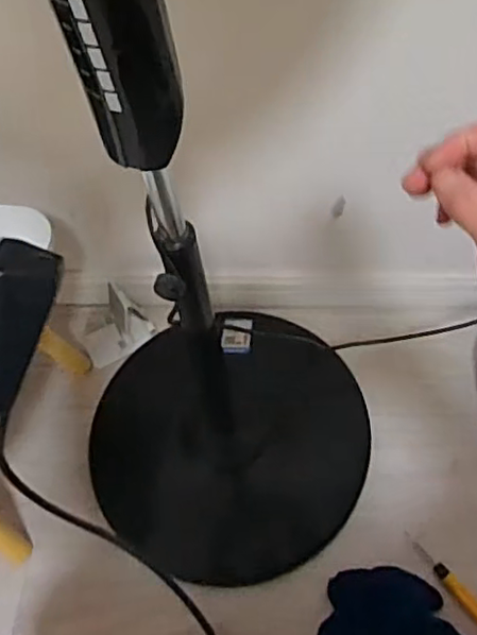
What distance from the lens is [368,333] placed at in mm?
991

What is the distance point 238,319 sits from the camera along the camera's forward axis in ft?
3.292

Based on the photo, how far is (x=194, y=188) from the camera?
33.48 inches

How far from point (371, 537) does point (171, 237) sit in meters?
0.496

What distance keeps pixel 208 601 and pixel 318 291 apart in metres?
0.437

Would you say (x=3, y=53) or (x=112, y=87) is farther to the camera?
(x=3, y=53)

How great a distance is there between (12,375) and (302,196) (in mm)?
620

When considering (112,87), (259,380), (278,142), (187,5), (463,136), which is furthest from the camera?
(259,380)

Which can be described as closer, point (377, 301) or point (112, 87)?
point (112, 87)

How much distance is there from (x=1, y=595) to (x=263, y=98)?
2.221 feet

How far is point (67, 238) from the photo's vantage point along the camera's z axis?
92.0 centimetres

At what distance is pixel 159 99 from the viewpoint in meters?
0.413

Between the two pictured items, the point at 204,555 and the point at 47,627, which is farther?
the point at 204,555

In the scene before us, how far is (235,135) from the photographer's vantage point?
786 mm

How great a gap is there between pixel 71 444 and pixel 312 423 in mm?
329

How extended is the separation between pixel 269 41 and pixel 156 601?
66.1 centimetres

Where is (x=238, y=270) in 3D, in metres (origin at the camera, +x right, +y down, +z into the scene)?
(0.000, -0.069, 0.972)

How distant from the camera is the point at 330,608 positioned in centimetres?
80.8

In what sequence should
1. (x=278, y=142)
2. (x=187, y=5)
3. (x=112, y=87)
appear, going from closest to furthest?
(x=112, y=87)
(x=187, y=5)
(x=278, y=142)

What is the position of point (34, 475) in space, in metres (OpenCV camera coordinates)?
(-0.267, 0.205, 0.901)

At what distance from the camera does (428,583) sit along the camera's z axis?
808 mm

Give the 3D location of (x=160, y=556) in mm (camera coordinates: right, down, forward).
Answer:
(-109, 337, 975)

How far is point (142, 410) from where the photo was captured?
1.004m
